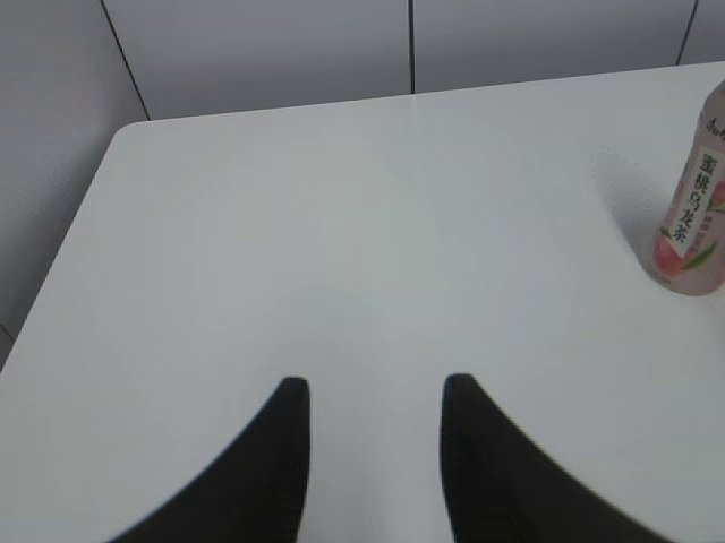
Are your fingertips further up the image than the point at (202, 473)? yes
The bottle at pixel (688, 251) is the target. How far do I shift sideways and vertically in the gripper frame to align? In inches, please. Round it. right by 9 in and down by 3 in
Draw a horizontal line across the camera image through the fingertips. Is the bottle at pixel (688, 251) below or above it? above
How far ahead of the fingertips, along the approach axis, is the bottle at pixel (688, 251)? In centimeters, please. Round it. approximately 30 cm
